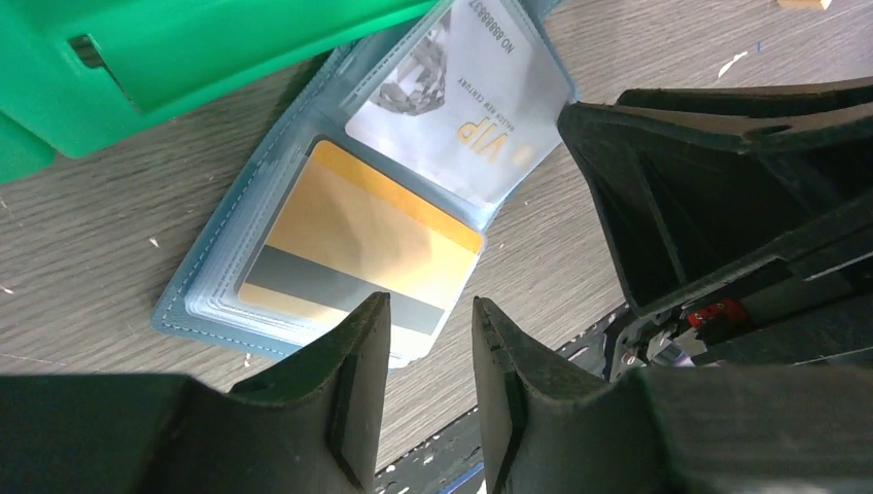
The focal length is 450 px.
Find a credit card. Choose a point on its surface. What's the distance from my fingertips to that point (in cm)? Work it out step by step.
Where the fingertips would meet: pixel (428, 303), depth ~ 14.9 cm
Credit card: pixel (462, 108), depth ~ 14.2 cm
Forward = object depth - fingertip depth = 14.2 - 14.9 = -0.7 cm
Right of the fingertips ~ 1.1 cm
Down from the fingertips ~ -6.3 cm
Distance = sqrt(forward**2 + right**2 + down**2) = sqrt((-0.7)**2 + 1.1**2 + (-6.3)**2) = 6.4 cm
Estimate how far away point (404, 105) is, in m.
0.13
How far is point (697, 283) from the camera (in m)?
0.12
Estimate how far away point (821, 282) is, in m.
0.10
